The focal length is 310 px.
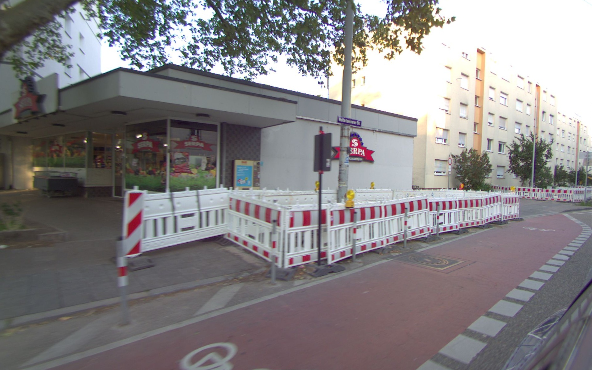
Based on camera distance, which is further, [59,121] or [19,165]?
[19,165]

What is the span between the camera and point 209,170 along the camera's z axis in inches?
375

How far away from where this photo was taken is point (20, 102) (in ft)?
31.7

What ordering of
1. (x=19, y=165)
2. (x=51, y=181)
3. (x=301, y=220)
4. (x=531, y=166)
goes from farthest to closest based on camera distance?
(x=531, y=166) → (x=19, y=165) → (x=51, y=181) → (x=301, y=220)

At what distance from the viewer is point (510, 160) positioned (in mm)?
36640

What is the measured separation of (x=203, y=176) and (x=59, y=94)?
4.33 meters

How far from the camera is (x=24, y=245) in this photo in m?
5.58

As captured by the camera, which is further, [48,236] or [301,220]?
[48,236]

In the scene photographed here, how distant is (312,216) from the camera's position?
5299mm

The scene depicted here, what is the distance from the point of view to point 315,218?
5.35m

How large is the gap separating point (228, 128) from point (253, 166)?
4.68ft

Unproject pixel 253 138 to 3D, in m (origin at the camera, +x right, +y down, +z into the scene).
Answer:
(-1.30, -1.40, 10.34)

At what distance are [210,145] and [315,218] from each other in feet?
17.5

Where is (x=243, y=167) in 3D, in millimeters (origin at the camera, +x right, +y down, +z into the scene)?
(-1560, -421, 9854)

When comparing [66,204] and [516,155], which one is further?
[516,155]

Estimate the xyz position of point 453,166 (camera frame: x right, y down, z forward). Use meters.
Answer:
(15.06, -1.33, 28.60)

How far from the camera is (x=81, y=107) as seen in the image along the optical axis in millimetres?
8226

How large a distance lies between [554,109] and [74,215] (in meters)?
60.0

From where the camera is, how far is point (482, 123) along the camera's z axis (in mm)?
32408

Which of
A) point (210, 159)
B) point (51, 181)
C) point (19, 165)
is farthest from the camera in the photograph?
point (19, 165)

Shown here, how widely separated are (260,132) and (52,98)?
5887 mm

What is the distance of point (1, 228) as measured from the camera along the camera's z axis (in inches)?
216

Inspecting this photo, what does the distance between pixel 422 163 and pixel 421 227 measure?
66.6ft
